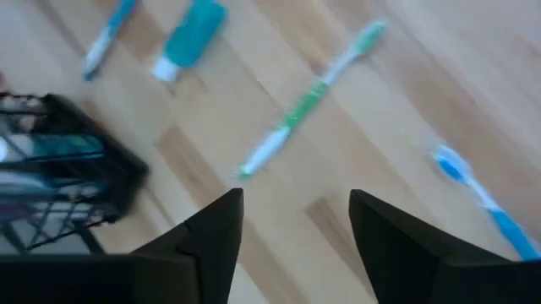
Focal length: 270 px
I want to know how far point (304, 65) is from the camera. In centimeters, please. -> It's roughly 24.9 centimeters from the lens.
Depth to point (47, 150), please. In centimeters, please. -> The depth is 24.8 centimeters.
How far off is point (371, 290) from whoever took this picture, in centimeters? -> Close to 24.8 centimeters.
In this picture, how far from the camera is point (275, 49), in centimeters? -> I'd estimate 25.5 centimeters.
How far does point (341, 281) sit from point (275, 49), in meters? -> 0.225 meters or so.
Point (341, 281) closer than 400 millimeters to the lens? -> Yes
